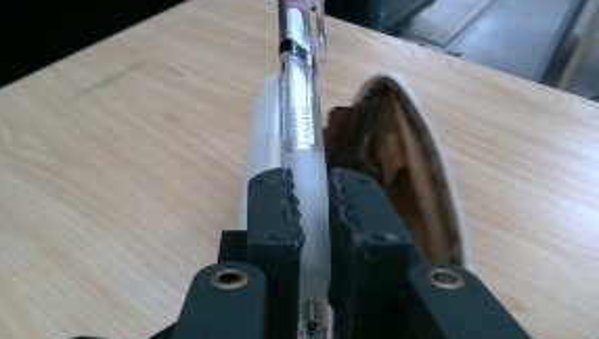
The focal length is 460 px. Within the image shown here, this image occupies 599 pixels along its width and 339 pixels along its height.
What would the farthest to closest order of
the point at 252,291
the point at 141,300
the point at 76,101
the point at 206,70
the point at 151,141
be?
1. the point at 206,70
2. the point at 76,101
3. the point at 151,141
4. the point at 141,300
5. the point at 252,291

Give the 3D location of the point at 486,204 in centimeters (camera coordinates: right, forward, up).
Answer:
(13.1, 32.7, -2.4)

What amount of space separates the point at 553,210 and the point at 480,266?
8.0cm

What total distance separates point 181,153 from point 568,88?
1.538m

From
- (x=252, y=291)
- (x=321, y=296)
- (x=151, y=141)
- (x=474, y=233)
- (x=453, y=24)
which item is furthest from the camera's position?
(x=453, y=24)

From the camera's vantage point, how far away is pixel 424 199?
198mm

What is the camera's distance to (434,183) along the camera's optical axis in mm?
196

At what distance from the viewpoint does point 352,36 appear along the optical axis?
1.657ft

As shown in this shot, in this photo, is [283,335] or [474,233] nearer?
[283,335]

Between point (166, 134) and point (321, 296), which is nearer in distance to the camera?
point (321, 296)

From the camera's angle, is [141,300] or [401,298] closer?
[401,298]

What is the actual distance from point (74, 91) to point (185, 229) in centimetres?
21.6

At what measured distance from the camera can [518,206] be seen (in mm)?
326

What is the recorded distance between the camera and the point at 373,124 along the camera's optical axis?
0.282 m

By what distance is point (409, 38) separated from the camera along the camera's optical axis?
1.851 meters

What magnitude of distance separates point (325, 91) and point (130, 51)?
0.712 feet

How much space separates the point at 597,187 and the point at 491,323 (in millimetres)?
338

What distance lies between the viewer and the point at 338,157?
1.076 feet

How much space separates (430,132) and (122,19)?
865mm

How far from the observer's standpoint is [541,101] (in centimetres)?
42.0

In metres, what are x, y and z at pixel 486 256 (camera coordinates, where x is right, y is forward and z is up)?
(0.118, 0.294, -0.055)

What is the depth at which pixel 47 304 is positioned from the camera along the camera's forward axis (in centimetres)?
26.0

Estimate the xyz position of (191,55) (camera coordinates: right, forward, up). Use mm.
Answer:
(-113, 472, 119)
